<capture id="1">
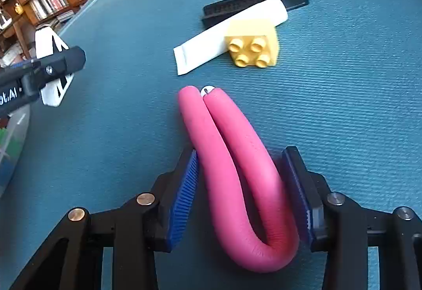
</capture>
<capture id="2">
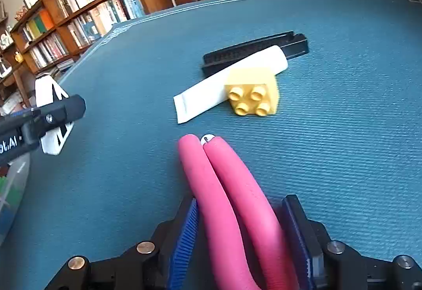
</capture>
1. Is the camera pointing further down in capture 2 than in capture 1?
no
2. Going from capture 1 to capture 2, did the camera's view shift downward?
no
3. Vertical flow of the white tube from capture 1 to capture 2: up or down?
down
